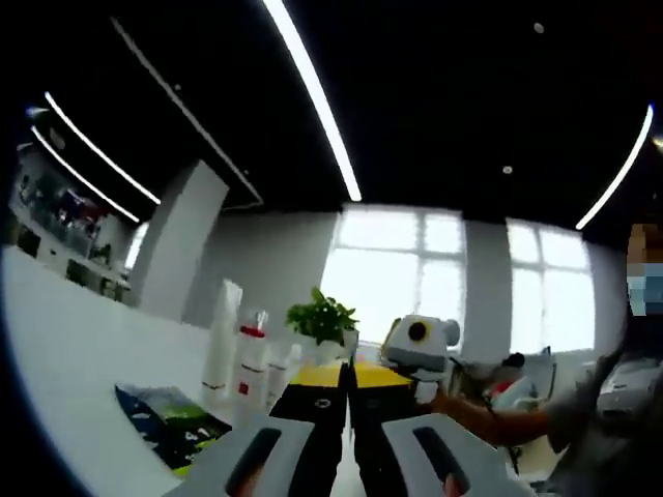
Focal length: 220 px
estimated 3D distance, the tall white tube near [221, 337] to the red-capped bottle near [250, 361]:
5.4 centimetres
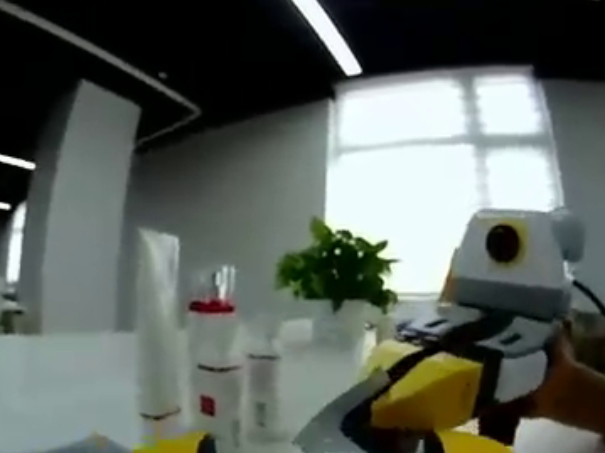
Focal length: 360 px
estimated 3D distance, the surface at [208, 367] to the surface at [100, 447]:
12.5 centimetres
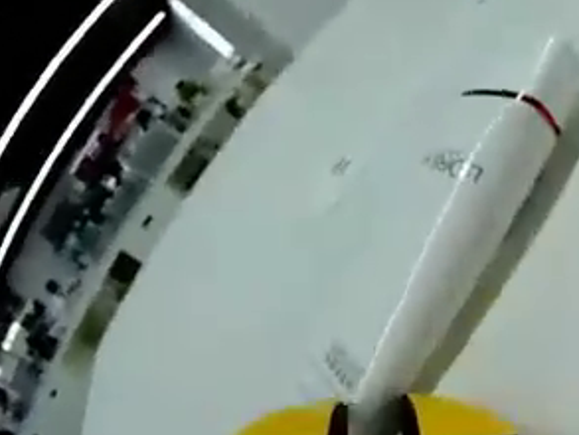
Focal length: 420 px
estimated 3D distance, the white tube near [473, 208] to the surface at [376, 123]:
17.0 centimetres
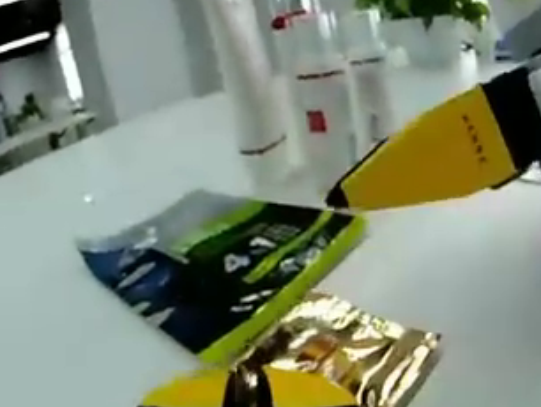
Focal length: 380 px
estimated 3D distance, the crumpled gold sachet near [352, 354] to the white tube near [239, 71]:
20.2 centimetres
